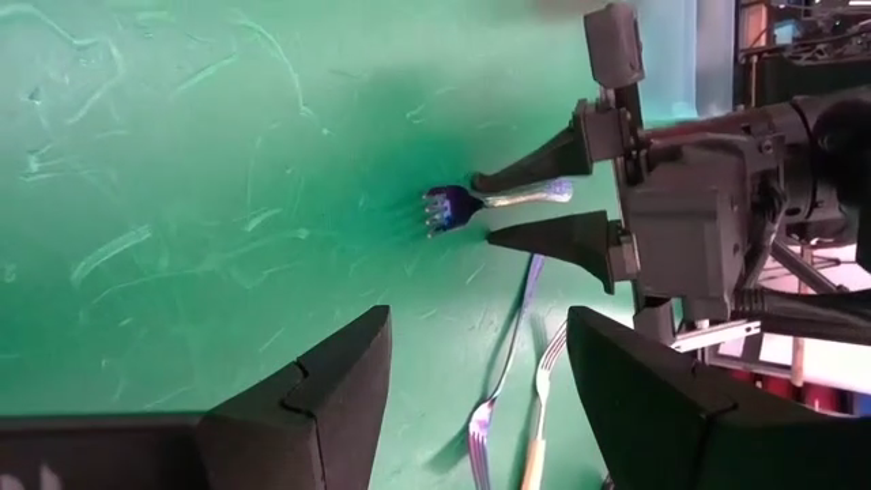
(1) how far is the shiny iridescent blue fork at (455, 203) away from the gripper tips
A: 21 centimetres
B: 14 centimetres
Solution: B
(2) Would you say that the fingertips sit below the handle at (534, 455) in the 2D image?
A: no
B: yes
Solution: A
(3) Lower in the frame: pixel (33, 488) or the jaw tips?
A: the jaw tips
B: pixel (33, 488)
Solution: B
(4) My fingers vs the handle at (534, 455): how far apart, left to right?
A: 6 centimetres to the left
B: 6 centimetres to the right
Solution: B
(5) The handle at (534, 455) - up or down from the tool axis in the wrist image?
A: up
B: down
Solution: B
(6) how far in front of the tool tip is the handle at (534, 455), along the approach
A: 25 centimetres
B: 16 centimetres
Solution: B
